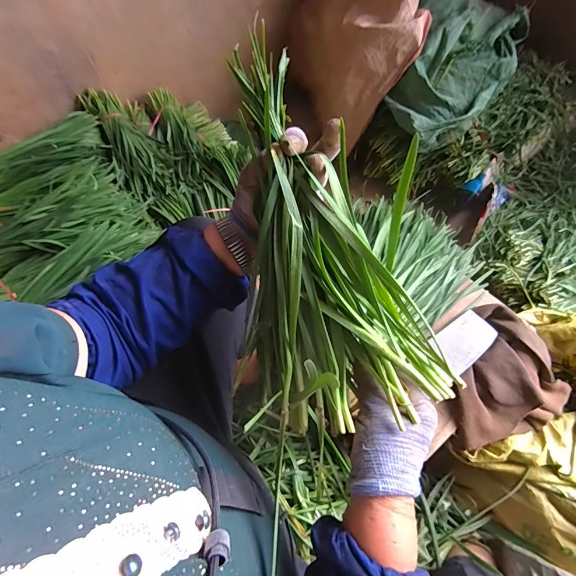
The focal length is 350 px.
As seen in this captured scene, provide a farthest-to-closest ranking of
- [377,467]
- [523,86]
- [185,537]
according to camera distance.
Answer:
[523,86] → [377,467] → [185,537]

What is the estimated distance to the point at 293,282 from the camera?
30.3 cm

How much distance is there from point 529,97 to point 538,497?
1062 mm

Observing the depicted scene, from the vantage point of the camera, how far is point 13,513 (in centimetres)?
17.8

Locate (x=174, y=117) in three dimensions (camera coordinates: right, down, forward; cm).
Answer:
(-34.4, -51.4, 104.4)

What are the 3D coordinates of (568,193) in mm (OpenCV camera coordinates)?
(847, -286, 1045)

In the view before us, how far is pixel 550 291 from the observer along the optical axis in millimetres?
853

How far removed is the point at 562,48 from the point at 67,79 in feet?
5.16

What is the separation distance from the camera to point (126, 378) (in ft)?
1.22

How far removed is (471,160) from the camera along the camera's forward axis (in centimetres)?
100.1

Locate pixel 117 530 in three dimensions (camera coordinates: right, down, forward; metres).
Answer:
(-0.100, 0.142, 0.203)

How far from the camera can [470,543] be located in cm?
58.7

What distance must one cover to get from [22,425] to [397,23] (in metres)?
1.12

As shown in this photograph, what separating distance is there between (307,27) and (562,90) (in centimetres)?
83.1

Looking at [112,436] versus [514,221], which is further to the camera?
[514,221]

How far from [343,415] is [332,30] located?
1178 mm

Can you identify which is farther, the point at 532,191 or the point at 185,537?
the point at 532,191

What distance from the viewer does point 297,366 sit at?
322mm

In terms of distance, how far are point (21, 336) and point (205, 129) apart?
3.510 feet

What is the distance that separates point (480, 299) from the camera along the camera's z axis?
0.67 metres

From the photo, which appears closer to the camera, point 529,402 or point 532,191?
point 529,402

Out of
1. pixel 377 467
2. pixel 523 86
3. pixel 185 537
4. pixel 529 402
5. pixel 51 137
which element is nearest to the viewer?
pixel 185 537

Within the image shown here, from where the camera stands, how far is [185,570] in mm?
211
